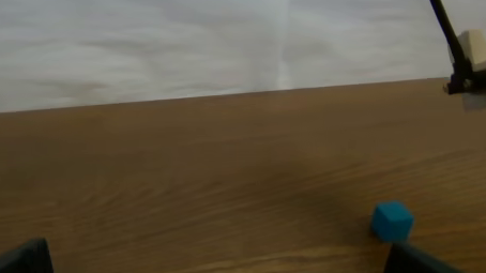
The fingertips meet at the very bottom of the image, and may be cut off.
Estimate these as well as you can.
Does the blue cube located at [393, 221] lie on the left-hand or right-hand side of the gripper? right
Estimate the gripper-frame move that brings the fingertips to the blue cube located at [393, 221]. 15.7 cm right, 14.4 cm down, 19.5 cm forward
